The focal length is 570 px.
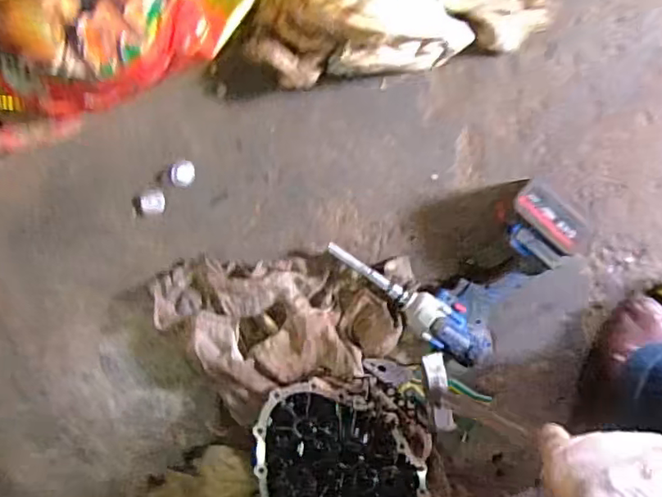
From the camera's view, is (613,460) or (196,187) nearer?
(613,460)

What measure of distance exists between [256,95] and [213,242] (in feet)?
0.689

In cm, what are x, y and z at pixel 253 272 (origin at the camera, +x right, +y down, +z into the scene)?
(-10.8, 3.6, 79.8)

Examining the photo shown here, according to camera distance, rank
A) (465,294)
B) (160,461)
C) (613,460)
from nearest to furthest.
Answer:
(613,460)
(465,294)
(160,461)

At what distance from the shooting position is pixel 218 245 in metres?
0.806

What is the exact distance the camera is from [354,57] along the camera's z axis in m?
0.742

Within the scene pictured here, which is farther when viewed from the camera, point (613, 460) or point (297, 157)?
point (297, 157)

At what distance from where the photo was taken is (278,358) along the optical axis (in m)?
0.779

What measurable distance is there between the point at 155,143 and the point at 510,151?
1.596 feet

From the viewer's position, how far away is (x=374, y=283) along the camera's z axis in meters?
0.776

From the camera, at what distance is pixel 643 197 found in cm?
78.6

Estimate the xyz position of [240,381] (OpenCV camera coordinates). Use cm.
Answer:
(-12.5, 18.6, 77.6)

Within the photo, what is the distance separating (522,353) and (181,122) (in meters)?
0.577

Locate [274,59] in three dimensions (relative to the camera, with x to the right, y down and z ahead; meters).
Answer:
(-0.070, -0.234, 0.738)

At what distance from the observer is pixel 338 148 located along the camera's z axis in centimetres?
80.7

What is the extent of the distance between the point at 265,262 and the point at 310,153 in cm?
16.4

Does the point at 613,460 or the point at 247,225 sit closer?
the point at 613,460

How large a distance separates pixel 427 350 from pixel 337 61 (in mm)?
408

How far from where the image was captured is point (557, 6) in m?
0.762

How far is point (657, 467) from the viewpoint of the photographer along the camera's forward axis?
35.2cm

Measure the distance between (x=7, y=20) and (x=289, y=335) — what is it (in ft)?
1.547

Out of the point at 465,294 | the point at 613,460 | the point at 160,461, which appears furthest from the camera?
the point at 160,461

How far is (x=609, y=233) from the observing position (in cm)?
79.1
